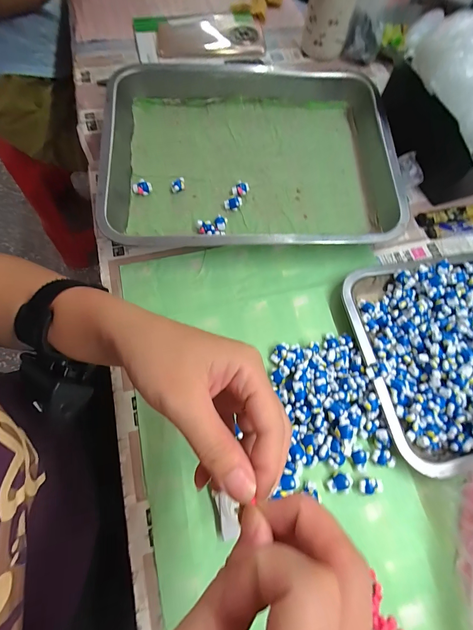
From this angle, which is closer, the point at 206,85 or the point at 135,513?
the point at 135,513

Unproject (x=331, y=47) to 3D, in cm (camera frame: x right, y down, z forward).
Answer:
(14.3, -40.5, 44.0)

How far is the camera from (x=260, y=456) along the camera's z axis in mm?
149

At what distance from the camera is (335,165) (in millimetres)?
397

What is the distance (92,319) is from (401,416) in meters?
0.283

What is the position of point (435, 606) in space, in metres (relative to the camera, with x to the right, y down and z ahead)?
(0.164, 0.240, 0.239)

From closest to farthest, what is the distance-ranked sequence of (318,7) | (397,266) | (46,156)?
(397,266), (318,7), (46,156)

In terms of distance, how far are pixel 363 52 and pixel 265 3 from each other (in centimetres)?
18.6

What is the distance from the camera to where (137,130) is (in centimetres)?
44.2

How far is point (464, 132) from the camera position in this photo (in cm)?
33.4

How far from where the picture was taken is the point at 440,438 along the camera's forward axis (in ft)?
0.887

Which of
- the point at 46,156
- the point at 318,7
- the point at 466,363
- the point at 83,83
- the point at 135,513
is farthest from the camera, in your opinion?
the point at 46,156

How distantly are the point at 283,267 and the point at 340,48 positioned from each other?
0.384m

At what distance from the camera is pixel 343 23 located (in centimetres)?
40.7

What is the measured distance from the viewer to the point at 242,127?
0.407 metres

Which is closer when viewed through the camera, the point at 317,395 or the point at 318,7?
the point at 317,395

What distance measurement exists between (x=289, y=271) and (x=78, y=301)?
0.225 m

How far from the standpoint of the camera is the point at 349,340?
0.998 ft

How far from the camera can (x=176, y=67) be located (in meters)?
0.406

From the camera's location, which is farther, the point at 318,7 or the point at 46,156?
the point at 46,156

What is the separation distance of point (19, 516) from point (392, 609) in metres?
0.285

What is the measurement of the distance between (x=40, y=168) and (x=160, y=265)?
0.894m

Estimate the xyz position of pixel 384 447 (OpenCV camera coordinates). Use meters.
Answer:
(0.135, 0.121, 0.267)
